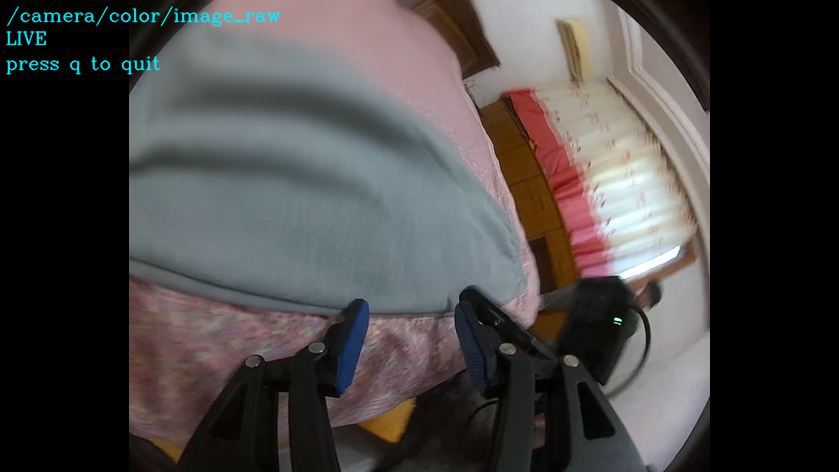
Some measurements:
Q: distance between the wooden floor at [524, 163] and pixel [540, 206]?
Estimated: 0.46 metres.
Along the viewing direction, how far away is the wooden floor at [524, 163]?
Maybe 1.82 metres.
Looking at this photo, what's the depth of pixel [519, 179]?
The depth is 1.84 metres.
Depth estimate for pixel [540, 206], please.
It's 1.70 metres away.
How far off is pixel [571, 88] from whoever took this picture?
It's roughly 1.63 metres from the lens.
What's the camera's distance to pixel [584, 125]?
1.60 metres or so.
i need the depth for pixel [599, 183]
About 1.52 metres from the camera.
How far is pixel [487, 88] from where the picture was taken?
Pixel [487, 88] sits about 1.91 metres away.
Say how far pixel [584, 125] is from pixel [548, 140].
About 0.54 metres, straight-line.
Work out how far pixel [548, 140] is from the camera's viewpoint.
Estimated at 1.81 metres.
